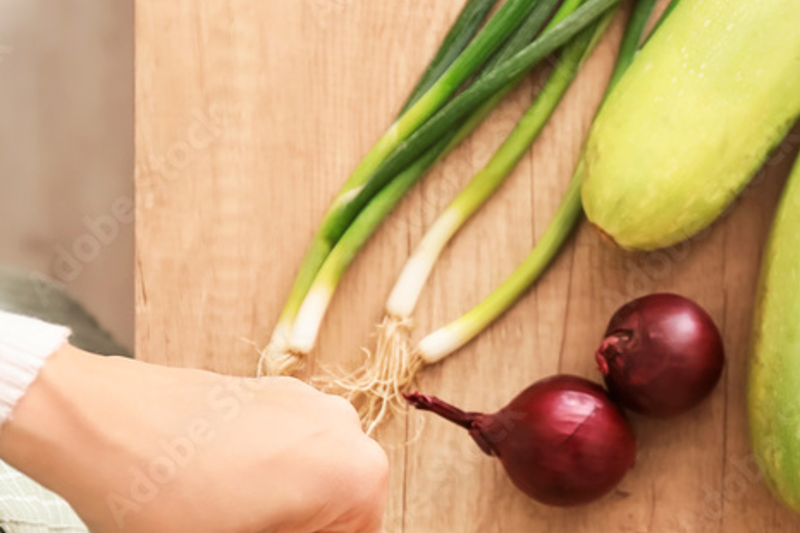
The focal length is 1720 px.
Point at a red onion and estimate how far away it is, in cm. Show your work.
Position in the image: (551, 439)
Endpoints: (406, 399), (632, 458)
Apparent size = sqrt((632 - 406)^2 + (458 - 399)^2) = 234 px
Real size: about 8.5 cm
Distance = focal length * real size / apparent size = 1720 * 8.5 / 234 = 62.5 cm
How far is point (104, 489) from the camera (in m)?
0.50
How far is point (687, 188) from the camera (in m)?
0.62
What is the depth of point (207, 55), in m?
0.66
